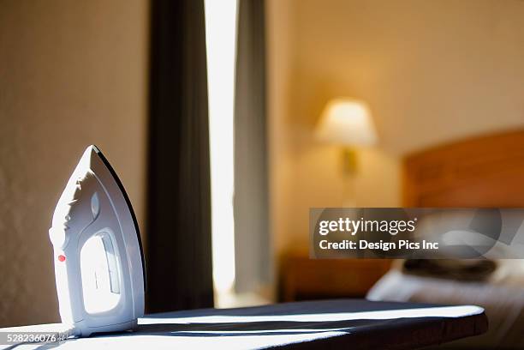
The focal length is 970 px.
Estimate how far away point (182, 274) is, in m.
2.033
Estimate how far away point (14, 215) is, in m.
1.601
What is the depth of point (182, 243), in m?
2.031
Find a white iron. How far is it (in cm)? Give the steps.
Location: (97, 250)
Edge pixels: (90, 146), (104, 331)
Span in pixels = √((104 − 90)² + (331 − 146)²) = 186 px
Real span ≈ 27.0 cm
Distance = focal length × real span / span in pixels = 970 × 27.0 / 186 = 140.8 cm
